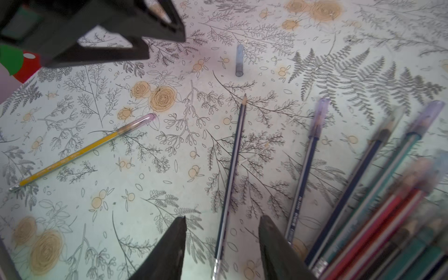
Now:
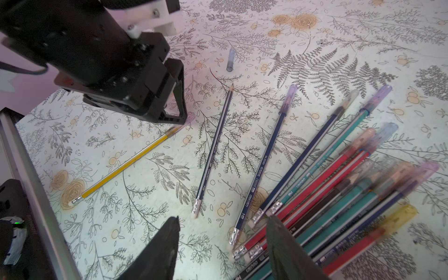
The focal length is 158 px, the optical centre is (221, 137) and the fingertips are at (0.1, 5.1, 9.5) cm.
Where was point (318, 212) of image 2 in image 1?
[374, 274]
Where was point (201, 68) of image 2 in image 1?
[202, 71]
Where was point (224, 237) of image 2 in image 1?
out of view
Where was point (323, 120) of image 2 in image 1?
[364, 146]
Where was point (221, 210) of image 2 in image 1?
[249, 271]
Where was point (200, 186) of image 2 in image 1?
[219, 238]
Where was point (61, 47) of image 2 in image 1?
out of view
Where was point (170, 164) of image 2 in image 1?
[175, 207]
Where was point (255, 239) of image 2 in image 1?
out of view
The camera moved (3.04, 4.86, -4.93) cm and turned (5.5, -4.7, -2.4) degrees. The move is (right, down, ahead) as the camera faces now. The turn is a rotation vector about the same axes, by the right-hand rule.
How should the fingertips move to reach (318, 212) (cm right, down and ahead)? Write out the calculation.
Match in image 1: (374, 274)
Lens distortion: small
With the camera's turn undone = (374, 274) rotated by (-5.5, 4.7, 2.4) degrees = (412, 327)
Shift in y = 327 - 212 = 115 px
Pixels from centre = 327 - 137 = 190 px
Depth = (focal length * move down - pixels from centre * move ahead) / shift = (158 * 4.86 - 190 * (-4.93)) / 115 = (767.88 - (-936.7)) / 115 = 1704.58 / 115 = 14.8 cm
Right of the camera ≈ 9.1 cm
Down from the camera ≈ 6.6 cm
From the fingertips = (right, down, depth) - fingertips = (9.1, 6.6, 14.8) - (0.1, 5.1, 9.5) = (9.0, 1.5, 5.3) cm
If I closed now, would that point be between the fingertips? no
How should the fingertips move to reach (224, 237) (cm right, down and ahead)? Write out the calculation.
Match in image 1: out of view, so can't triangulate
Depth ≈ 16.3 cm
Right of the camera ≈ 0.3 cm
Down from the camera ≈ 9.6 cm
From the fingertips = (right, down, depth) - fingertips = (0.3, 9.6, 16.3) - (0.1, 5.1, 9.5) = (0.2, 4.5, 6.8) cm
If I closed now, would that point be between the fingertips? no
